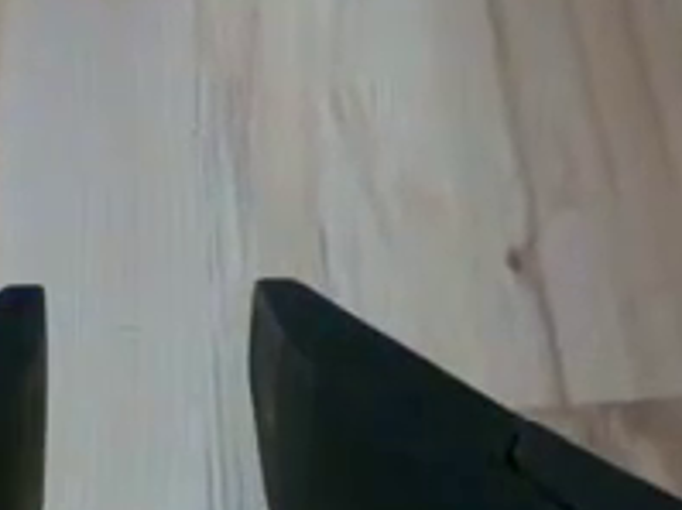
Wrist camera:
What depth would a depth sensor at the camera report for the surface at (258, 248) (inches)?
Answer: 7.8
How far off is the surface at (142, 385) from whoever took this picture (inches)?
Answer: 7.6
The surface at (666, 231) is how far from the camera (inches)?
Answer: 7.3
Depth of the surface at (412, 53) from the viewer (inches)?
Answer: 8.1
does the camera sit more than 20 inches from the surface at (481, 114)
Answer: no
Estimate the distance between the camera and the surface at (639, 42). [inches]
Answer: 7.8
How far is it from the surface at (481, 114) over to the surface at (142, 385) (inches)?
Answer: 2.9
